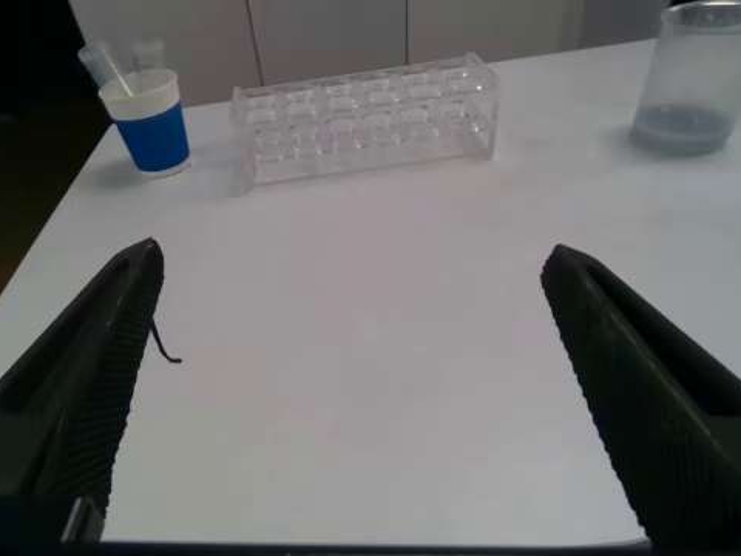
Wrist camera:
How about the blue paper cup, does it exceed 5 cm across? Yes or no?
yes

